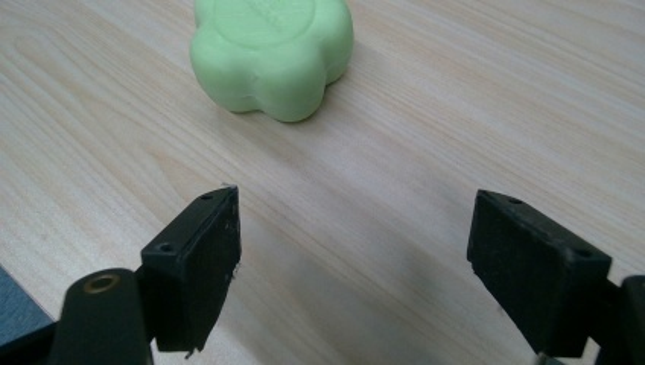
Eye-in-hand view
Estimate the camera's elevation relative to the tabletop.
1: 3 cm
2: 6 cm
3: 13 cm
3
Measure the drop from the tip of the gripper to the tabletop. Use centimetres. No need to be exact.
2 cm
